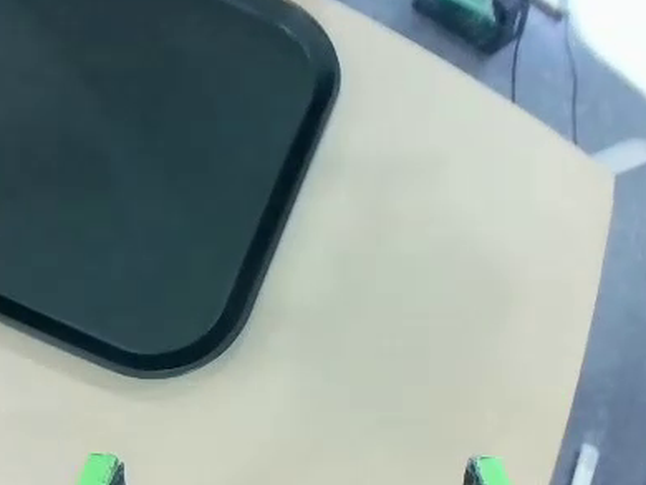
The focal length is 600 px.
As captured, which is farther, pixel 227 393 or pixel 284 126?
pixel 284 126

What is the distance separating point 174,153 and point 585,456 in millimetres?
1437

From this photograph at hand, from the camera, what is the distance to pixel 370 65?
41.9 cm

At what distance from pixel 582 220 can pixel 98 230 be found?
0.36 meters

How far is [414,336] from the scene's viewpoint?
0.39 meters

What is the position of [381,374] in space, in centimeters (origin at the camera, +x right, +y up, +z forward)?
(3.8, -8.4, 37.5)

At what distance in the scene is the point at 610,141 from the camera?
1694 millimetres

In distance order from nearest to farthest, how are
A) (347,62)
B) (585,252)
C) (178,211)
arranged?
(178,211) → (347,62) → (585,252)

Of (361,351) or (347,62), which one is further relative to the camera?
(347,62)

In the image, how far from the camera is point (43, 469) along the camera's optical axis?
0.971 ft

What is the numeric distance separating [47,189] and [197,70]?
0.12 m

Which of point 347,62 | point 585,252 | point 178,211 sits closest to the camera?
point 178,211

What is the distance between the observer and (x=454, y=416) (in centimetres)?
38.6

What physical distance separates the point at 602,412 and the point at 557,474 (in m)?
0.22

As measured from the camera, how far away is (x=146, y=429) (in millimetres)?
320

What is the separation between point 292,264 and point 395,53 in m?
0.18

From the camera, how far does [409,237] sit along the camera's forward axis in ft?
1.31

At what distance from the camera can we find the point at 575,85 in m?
1.69

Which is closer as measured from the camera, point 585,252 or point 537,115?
point 585,252

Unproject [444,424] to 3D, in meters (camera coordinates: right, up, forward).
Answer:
(0.083, -0.121, 0.383)

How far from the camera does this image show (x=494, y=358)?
1.325 feet

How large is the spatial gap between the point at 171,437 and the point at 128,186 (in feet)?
0.49

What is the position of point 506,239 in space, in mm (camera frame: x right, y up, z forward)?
(135, 4, 427)
